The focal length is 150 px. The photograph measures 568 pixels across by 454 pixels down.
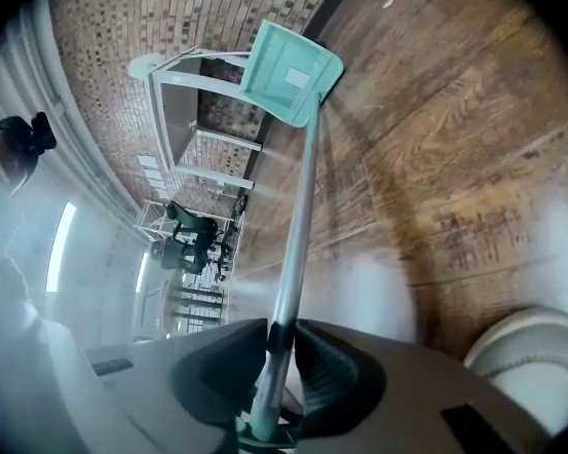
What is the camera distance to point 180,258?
2.041m

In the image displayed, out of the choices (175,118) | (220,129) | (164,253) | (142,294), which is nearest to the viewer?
(175,118)

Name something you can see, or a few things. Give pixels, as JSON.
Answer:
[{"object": "teal end cap", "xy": [261, 429]}, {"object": "pole", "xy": [296, 233]}]

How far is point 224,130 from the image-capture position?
1.329m

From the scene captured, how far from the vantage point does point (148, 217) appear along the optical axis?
8.261 ft

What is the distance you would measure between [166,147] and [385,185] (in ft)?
4.090

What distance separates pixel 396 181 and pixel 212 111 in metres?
1.587

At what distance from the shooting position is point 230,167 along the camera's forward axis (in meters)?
1.804

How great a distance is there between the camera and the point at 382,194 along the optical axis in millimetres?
150

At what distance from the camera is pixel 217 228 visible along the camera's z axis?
6.482ft

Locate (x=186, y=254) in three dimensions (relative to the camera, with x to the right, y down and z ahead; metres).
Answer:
(-1.409, 0.377, 1.988)

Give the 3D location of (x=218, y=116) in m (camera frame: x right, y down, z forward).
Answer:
(-0.579, -1.004, 1.185)

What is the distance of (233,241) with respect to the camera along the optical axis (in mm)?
1677

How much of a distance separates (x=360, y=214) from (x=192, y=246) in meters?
2.350

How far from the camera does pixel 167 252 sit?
1950mm

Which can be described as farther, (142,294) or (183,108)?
(142,294)

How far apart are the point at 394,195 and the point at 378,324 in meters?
0.123

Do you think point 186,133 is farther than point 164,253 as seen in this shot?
No
